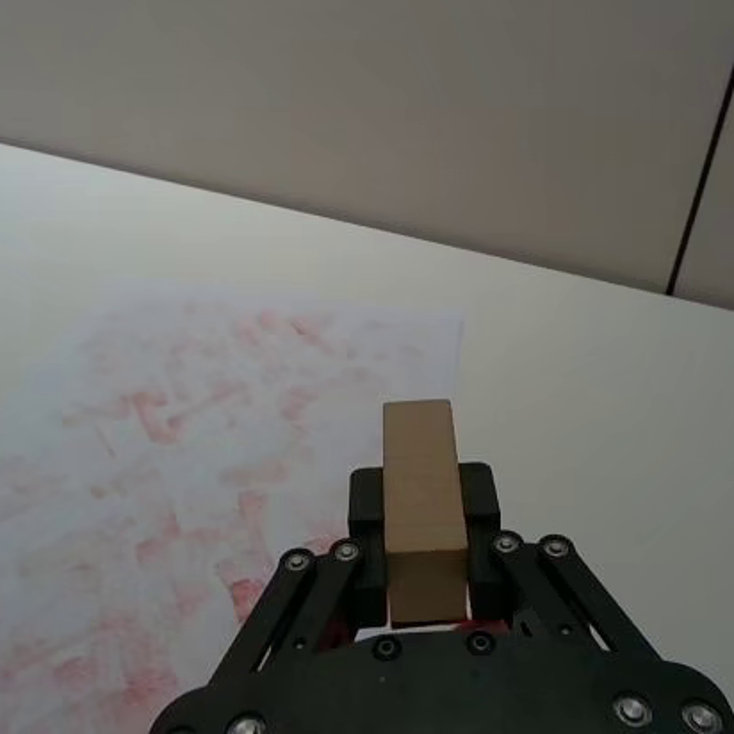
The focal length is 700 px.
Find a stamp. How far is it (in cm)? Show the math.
Pixel: (417, 469)
Opposite edges: (383, 514), (464, 511)
Apparent size = √((464 − 383)² + (514 − 511)²) = 81 px
Real size ≈ 1.8 cm
Depth = focal length × real size / apparent size = 700 × 1.8 / 81 = 15.6 cm
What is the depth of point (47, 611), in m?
0.233
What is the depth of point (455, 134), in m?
0.479
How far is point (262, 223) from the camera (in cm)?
50.9
